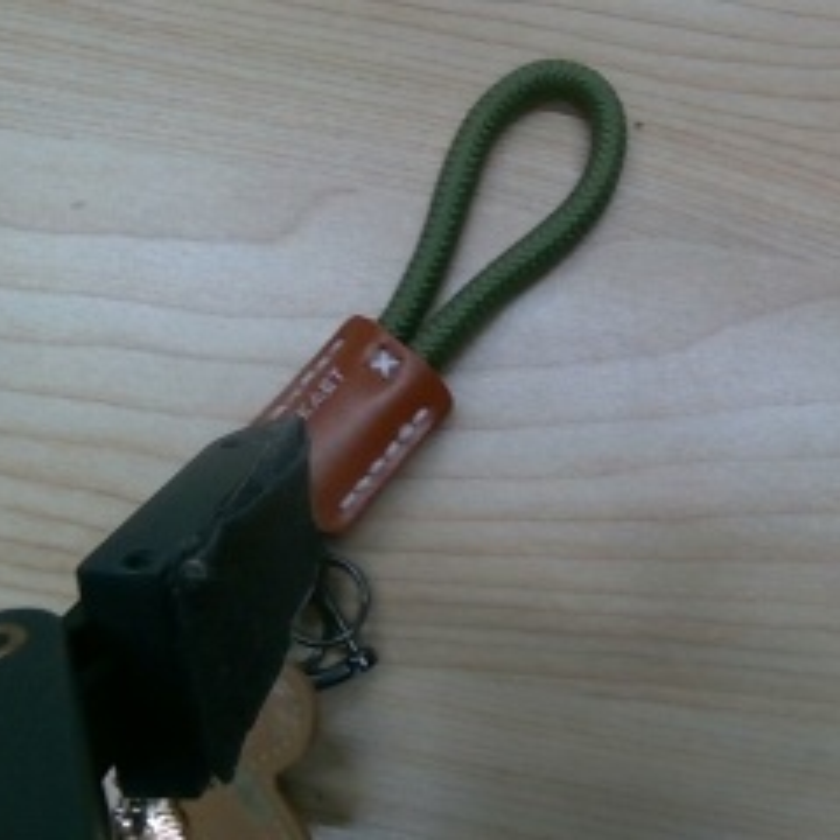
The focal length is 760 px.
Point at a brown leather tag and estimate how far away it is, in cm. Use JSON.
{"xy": [369, 397], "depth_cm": 12.8}
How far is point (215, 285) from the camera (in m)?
0.143
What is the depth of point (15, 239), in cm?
14.3
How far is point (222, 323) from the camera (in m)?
0.142
